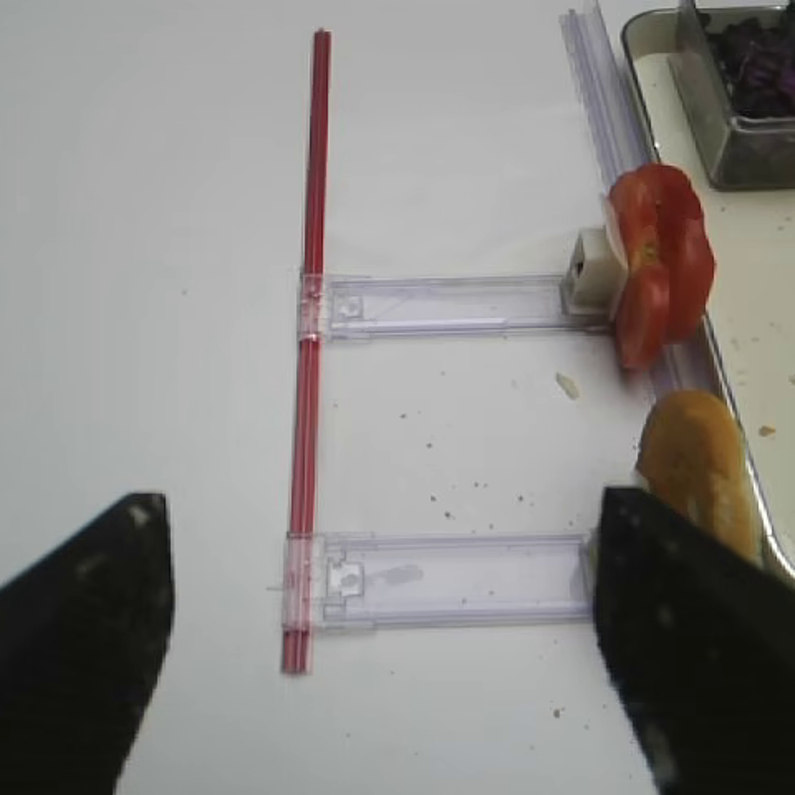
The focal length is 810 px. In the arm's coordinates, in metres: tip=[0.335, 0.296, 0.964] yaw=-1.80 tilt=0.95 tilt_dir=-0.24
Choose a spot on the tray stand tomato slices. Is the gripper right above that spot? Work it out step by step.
Tray stand tomato slices: at (660, 259)
Going straight down, the gripper lands at: (375, 752)
Offset right in the image ≈ 0.124 m
Offset up in the image ≈ 0.184 m
Image right, in the arm's axes = (cos(yaw), sin(yaw)) = (cos(-1.80), sin(-1.80)) = (-0.227, -0.974)
Image up, in the arm's axes = (-sin(yaw), cos(yaw)) = (0.974, -0.227)
Move = offset right × image right + offset up × image up = 0.124 × (-0.227, -0.974) + 0.184 × (0.974, -0.227) = (0.151, -0.163) m
Goal = tip + move = (0.335, 0.296) + (0.151, -0.163) = (0.486, 0.133) m
Distance to move = √(0.151² + (-0.163)²) = 0.222 m
Lined up (within 0.02 m)? 0.222 ≥ 0.02, so no
